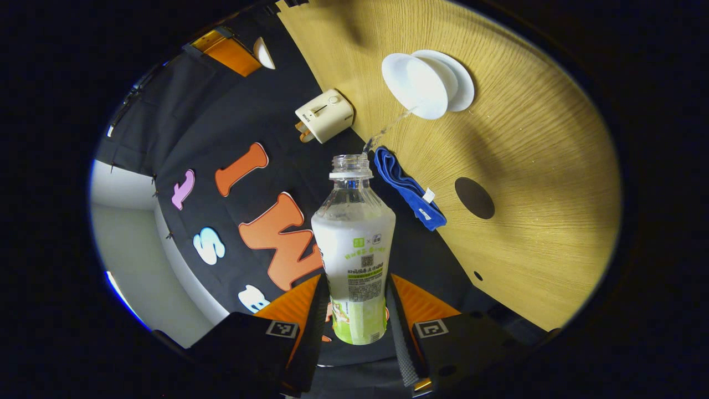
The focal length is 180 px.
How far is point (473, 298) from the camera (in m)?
0.543
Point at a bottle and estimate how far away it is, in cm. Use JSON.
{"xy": [353, 220], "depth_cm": 10.0}
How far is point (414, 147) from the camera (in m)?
0.356
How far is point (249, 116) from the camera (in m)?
0.582
